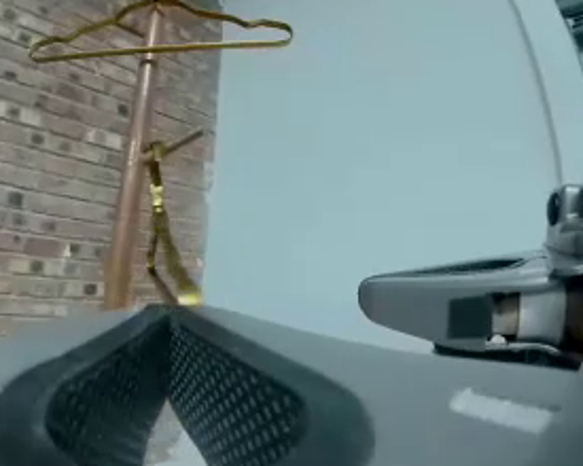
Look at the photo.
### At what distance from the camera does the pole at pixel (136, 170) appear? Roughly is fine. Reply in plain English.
The z-distance from the camera to the pole at pixel (136, 170) is 355 mm.

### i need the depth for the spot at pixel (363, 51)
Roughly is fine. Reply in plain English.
The camera is separated from the spot at pixel (363, 51) by 860 mm.

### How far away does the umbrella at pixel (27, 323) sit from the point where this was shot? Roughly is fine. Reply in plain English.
I don't see the umbrella anywhere in the frame.

